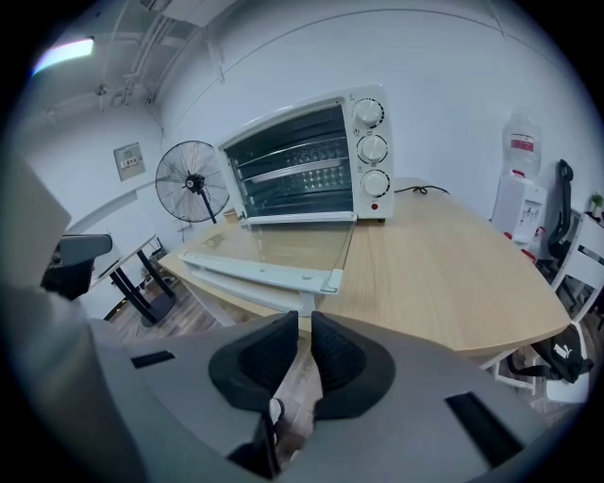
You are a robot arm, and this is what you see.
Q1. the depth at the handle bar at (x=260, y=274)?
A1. 148 millimeters.

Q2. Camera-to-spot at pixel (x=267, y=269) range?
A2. 152 millimeters.

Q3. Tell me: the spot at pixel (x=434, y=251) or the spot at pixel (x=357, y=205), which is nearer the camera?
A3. The spot at pixel (x=434, y=251).

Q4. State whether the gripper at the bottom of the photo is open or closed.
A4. Nearly closed, with a small gap

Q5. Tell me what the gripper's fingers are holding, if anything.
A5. Nothing

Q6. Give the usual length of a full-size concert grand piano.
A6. About 2.7 metres (9 feet)

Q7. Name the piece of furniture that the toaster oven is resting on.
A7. A wooden-topped table

